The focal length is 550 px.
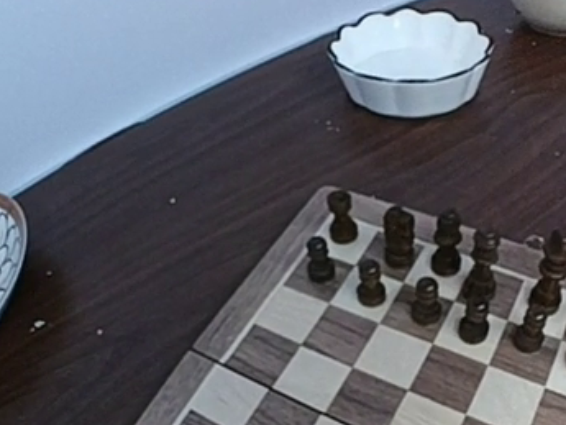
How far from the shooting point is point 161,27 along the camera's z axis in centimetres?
51.9

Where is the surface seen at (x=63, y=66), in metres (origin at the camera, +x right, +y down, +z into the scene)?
(-0.207, -0.141, 0.486)

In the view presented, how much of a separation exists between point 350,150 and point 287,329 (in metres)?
0.186

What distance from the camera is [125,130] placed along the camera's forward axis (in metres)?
0.523

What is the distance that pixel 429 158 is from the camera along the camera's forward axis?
406 mm

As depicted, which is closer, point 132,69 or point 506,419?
point 506,419

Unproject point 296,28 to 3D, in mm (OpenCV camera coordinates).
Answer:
(13, -208, 602)

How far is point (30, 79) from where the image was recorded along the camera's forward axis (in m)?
0.472

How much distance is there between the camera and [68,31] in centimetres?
47.1

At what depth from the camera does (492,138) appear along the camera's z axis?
41.2 centimetres

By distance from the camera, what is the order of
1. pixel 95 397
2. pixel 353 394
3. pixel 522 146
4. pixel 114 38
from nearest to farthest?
pixel 353 394, pixel 95 397, pixel 522 146, pixel 114 38

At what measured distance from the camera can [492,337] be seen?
261 millimetres

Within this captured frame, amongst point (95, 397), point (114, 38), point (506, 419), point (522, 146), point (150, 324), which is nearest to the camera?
point (506, 419)

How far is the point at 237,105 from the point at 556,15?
328 mm

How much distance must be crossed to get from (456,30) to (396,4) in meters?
0.202

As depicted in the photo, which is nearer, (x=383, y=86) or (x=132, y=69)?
(x=383, y=86)

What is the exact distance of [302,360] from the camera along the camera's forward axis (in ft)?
0.898

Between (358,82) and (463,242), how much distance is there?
181 mm

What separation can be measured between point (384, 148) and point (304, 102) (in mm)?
103

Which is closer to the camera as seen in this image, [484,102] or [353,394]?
[353,394]

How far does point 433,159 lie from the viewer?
405 millimetres

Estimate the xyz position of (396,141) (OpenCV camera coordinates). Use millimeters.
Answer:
(88, -56, 427)

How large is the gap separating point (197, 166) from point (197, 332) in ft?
0.545
